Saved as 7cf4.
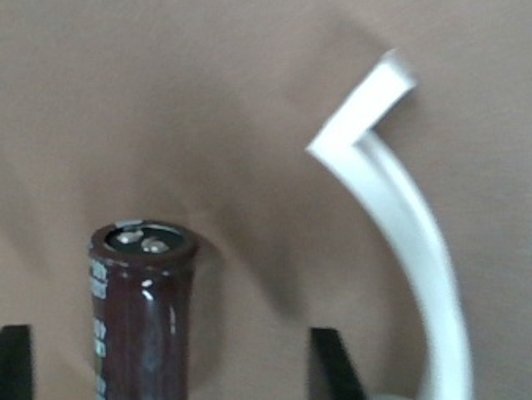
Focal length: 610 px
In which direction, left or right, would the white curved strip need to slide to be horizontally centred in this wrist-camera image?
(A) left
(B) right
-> A
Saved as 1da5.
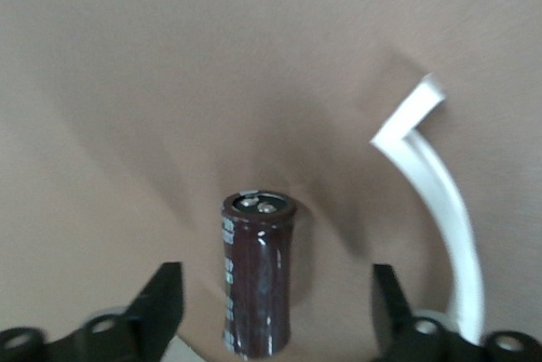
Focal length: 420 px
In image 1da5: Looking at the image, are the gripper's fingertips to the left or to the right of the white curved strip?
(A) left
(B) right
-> A
